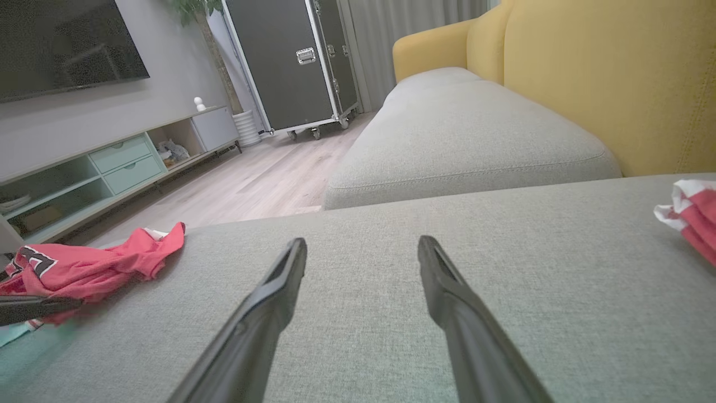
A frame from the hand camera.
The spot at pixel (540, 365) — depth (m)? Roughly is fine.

About 0.14 metres

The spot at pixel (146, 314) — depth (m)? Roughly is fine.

About 0.26 metres

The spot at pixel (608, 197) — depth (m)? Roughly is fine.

About 0.27 metres

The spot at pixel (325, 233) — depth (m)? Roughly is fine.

About 0.32 metres

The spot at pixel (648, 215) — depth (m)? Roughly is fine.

About 0.23 metres

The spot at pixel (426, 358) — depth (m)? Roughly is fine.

About 0.16 metres

